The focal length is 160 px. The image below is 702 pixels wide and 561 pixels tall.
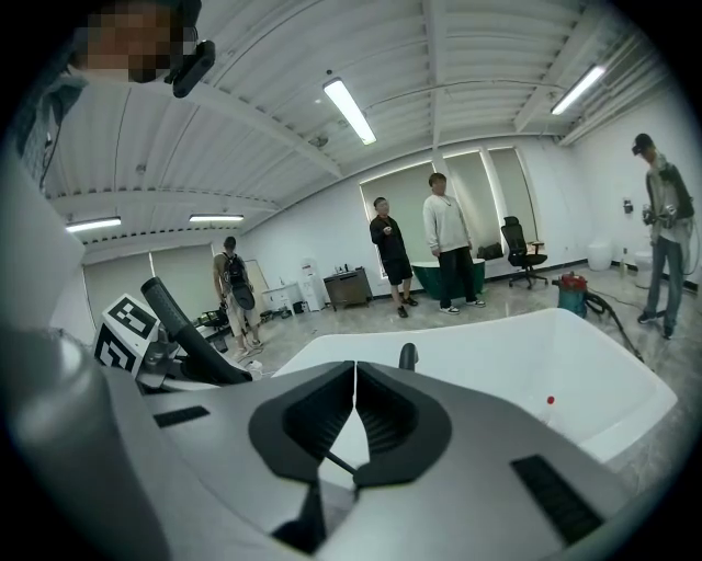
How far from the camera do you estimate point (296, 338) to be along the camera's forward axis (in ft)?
8.469

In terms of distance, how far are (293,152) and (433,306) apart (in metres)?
3.353

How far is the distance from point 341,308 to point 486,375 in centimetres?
328.6

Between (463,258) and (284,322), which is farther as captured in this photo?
(284,322)

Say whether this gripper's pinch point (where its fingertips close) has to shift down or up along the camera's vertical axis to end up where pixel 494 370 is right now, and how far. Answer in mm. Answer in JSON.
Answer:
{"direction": "down", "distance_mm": 265}

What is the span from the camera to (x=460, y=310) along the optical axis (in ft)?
6.842

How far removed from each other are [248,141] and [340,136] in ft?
4.438

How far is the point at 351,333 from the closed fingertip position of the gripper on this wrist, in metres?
2.348

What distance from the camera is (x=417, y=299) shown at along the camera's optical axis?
9.832ft

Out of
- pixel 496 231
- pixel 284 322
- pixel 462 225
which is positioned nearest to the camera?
pixel 462 225

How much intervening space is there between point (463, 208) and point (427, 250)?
1.107m

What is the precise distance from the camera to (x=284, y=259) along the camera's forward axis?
14.170 feet

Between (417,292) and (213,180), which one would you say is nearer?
(213,180)

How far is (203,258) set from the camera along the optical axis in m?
3.770

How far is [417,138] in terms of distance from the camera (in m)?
2.429

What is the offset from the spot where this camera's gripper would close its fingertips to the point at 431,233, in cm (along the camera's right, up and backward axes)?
(97.1, 62.4, -181.1)

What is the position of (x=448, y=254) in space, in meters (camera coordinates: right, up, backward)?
(1.183, 0.315, -1.917)

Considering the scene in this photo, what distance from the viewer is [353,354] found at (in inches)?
31.56

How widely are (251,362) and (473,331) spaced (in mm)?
2542

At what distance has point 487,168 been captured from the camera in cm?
233.1

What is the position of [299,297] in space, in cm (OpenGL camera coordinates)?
(-146.2, -48.3, -434.3)

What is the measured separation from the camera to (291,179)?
298.3cm

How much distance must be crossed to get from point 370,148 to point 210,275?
517.7 centimetres

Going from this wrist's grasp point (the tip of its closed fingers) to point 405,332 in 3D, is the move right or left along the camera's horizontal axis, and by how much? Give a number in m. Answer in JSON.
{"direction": "right", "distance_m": 0.289}

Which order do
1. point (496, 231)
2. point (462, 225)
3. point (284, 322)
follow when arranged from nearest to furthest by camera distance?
1. point (462, 225)
2. point (496, 231)
3. point (284, 322)

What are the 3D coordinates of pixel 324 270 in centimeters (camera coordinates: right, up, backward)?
(-73.1, 23.4, -399.1)
